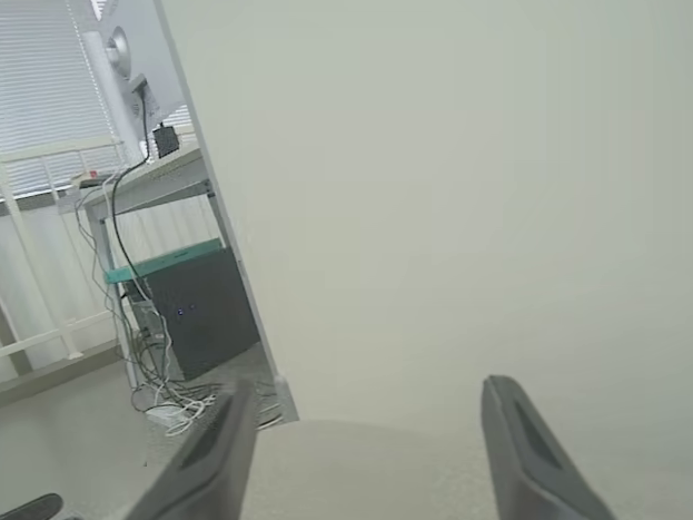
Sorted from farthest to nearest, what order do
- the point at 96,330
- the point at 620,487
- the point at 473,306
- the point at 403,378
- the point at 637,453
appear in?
1. the point at 96,330
2. the point at 403,378
3. the point at 473,306
4. the point at 637,453
5. the point at 620,487

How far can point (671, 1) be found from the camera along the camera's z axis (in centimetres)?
54.8

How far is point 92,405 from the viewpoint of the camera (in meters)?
2.147

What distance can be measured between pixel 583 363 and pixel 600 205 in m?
0.204

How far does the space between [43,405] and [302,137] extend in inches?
76.42

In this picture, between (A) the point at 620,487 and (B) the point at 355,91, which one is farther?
(B) the point at 355,91

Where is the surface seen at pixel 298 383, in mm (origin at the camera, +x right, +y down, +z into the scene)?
(-107, 268, 1171)

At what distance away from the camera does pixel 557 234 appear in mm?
686

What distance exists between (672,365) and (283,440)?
45.7 centimetres

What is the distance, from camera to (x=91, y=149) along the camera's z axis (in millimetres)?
2573

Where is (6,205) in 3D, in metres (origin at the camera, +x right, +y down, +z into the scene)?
(-1.429, -0.222, 2.377)

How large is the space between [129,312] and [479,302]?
160.2cm

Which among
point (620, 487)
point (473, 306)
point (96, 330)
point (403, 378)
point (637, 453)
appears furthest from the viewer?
point (96, 330)

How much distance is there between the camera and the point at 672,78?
1.846ft

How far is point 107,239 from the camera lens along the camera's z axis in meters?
1.907

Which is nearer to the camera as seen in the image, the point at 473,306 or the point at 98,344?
the point at 473,306

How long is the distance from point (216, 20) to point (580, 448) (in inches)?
35.98

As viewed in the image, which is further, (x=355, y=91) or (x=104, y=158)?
(x=104, y=158)

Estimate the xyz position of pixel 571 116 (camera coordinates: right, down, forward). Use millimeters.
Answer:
(252, -160, 643)

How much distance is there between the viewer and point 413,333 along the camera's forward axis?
0.899 m

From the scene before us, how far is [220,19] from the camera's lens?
39.92 inches

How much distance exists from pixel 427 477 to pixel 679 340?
371 millimetres

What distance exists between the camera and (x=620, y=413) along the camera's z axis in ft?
2.219
